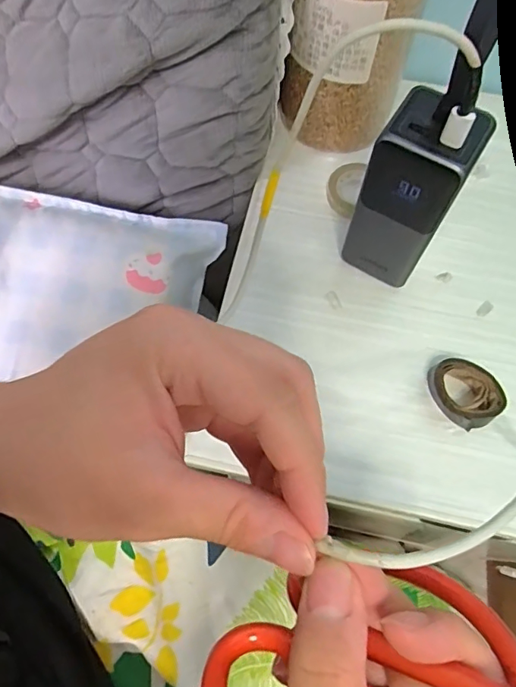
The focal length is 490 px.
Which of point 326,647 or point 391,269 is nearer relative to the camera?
point 326,647

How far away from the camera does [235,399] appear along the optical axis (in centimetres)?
14.8

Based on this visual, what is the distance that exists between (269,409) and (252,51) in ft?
0.915

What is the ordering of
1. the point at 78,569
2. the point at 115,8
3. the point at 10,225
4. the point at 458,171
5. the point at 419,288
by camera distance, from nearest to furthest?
1. the point at 458,171
2. the point at 115,8
3. the point at 78,569
4. the point at 419,288
5. the point at 10,225

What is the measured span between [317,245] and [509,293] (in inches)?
6.04

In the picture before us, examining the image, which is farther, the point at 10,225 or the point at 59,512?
the point at 10,225

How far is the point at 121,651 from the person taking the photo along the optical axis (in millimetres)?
328

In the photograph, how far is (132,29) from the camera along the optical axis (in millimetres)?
307

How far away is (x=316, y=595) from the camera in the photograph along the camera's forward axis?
0.148m

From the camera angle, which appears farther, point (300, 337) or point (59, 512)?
point (300, 337)

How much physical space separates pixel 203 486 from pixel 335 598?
2.04 inches

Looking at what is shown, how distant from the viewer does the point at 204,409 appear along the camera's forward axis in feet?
0.647

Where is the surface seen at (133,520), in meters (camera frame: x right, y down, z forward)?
(-0.036, 0.051, 0.141)

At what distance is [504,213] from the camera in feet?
1.356

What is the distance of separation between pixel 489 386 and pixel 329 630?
0.791 feet

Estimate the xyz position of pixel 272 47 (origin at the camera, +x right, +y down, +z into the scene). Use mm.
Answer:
(10, -200, 329)

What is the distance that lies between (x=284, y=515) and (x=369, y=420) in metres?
0.198

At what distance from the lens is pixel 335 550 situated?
152 mm

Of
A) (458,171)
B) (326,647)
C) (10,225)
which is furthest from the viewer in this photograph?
(10,225)

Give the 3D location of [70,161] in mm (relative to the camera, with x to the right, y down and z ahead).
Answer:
(-166, -161, 432)

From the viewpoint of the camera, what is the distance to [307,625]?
14.4 cm

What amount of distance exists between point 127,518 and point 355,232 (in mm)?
267

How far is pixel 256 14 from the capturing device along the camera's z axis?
30.9cm
